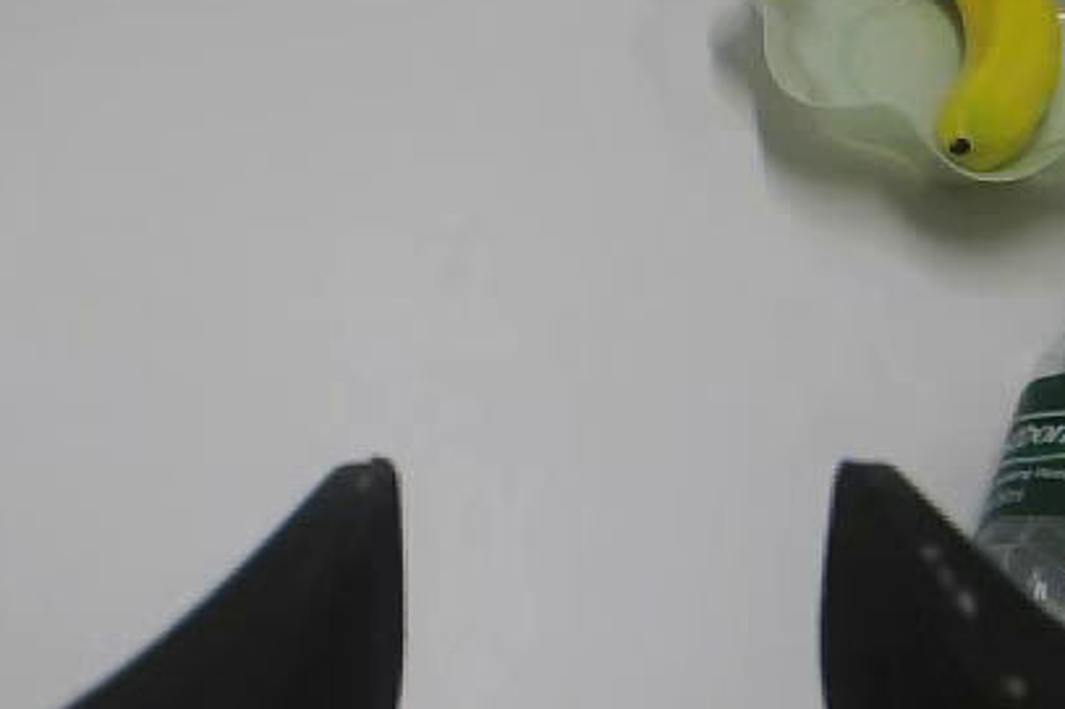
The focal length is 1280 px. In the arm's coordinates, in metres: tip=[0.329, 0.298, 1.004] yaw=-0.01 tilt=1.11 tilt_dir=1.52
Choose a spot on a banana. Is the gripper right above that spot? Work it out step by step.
Banana: at (1000, 37)
Going straight down, the gripper lands: below the picture
Gap right in the picture ~ 0.175 m
Gap up in the picture ~ 0.336 m
Picture right, in the arm's axes = (cos(yaw), sin(yaw)) = (cos(-0.01), sin(-0.01)) = (1.000, -0.010)
Picture up, in the arm's axes = (-sin(yaw), cos(yaw)) = (0.010, 1.000)
Move = gap right * picture right + gap up * picture up = 0.175 * (1.000, -0.010) + 0.336 * (0.010, 1.000) = (0.178, 0.334) m
Goal = tip + move = (0.329, 0.298) + (0.178, 0.334) = (0.507, 0.632) m
Distance to move = sqrt(0.178**2 + 0.334**2) = 0.378 m
Lined up (within 0.02 m)? 0.378 >= 0.02, so no
